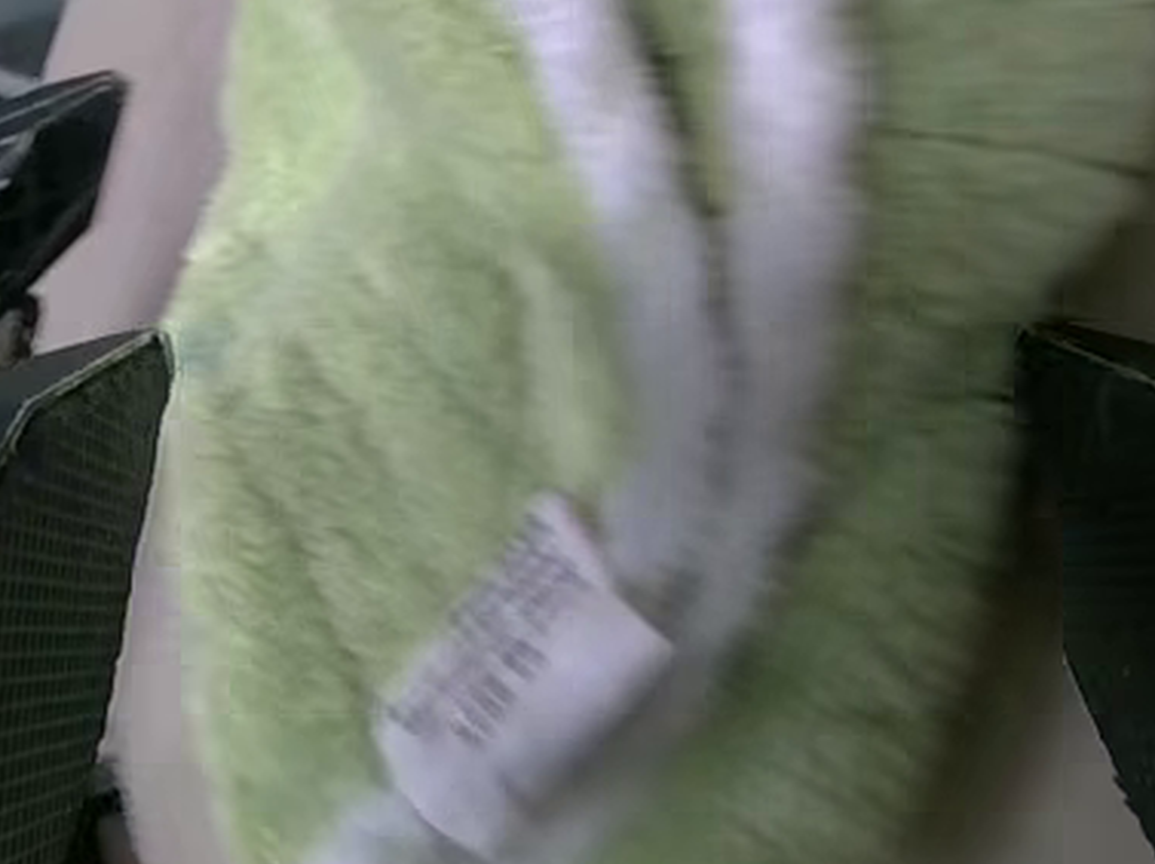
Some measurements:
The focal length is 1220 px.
the small white label major axis length ... 2 cm
